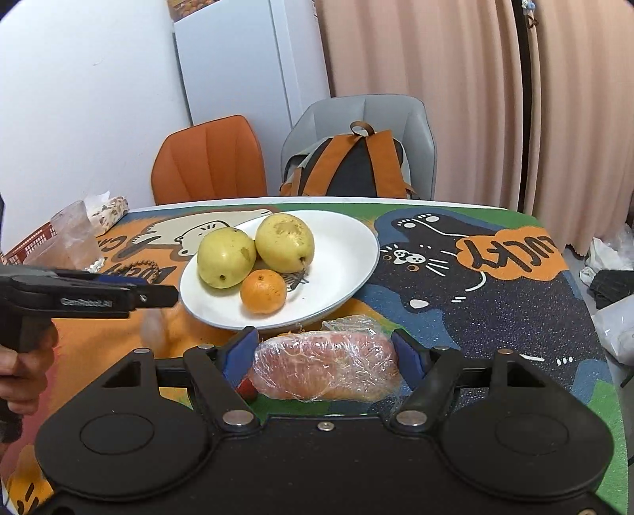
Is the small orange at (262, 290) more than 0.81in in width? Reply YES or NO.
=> YES
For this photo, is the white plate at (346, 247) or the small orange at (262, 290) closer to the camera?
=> The small orange is nearer the lens.
